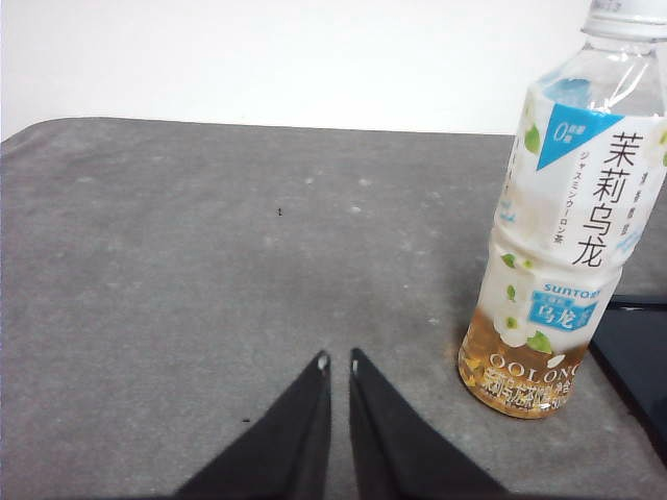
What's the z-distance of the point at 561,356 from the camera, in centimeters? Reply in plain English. The point at 561,356 is at a depth of 24.4 centimeters.
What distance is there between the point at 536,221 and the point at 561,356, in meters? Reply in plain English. distance from the point at 536,221 to the point at 561,356 is roughly 0.080 meters
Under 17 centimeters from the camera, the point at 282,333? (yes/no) no
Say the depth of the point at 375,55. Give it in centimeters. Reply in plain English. Along the camera's viewing axis, the point at 375,55 is 65.9 centimeters out.
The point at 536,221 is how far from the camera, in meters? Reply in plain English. Seen from the camera, the point at 536,221 lies at a depth of 0.211 meters.
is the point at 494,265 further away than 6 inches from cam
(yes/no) yes
